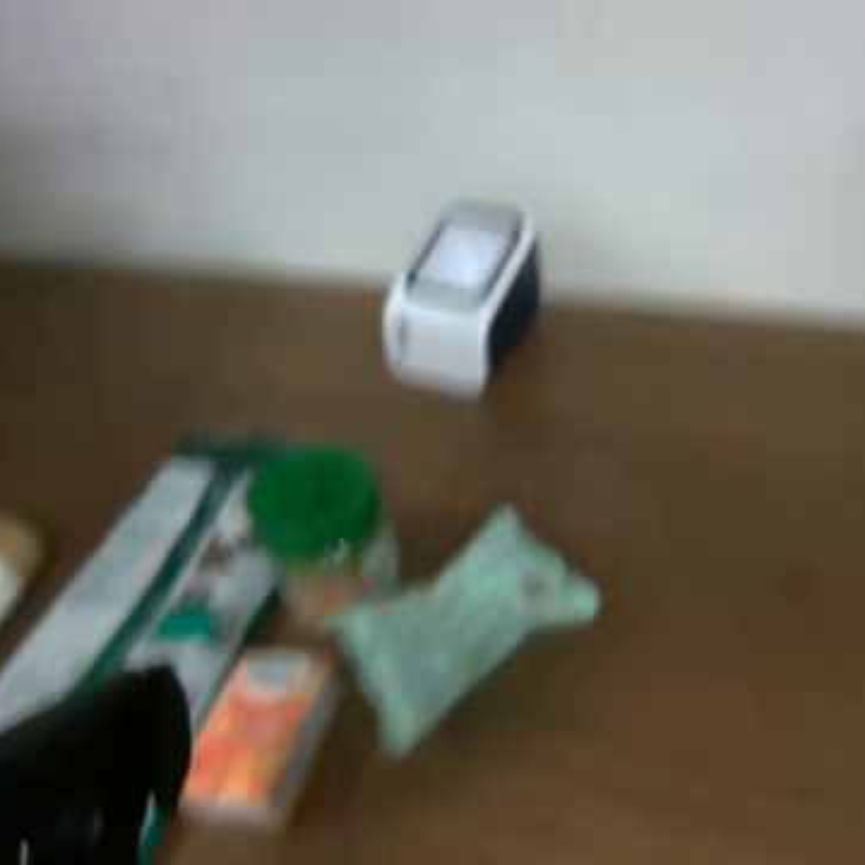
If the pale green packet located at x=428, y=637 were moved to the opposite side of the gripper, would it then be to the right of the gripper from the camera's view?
yes
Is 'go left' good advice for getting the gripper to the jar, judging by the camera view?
yes
